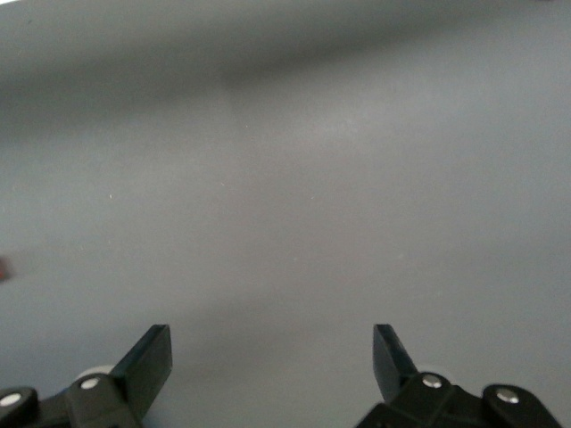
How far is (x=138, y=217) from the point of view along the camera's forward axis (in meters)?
0.528

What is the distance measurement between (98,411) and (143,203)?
0.477 meters

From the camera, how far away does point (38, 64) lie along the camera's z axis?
51.0 cm

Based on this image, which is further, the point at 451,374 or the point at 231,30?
the point at 451,374

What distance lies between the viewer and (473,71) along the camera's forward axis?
51.8 cm

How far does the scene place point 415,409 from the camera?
88 millimetres

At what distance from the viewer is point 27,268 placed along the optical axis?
0.533m

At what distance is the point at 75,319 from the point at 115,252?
0.414 ft

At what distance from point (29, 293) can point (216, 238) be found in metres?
0.307

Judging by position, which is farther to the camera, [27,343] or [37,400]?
[27,343]

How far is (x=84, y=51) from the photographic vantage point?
1.671 ft

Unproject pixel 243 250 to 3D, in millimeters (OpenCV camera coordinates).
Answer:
(-69, 54, 533)

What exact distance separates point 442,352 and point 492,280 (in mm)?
139

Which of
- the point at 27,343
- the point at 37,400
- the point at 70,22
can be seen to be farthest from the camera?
the point at 27,343

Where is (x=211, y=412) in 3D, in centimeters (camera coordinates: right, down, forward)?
(-12.4, 31.7, 55.1)

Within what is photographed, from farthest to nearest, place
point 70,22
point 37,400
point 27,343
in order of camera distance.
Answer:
point 27,343 → point 70,22 → point 37,400

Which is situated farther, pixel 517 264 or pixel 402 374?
pixel 517 264

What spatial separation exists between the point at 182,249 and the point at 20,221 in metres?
0.255

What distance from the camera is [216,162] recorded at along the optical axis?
523mm

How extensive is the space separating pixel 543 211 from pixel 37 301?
2.639 ft

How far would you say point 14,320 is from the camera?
538 mm

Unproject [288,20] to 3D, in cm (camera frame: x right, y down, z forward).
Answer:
(0.1, -29.1, 51.0)

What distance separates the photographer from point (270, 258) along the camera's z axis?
0.535 metres
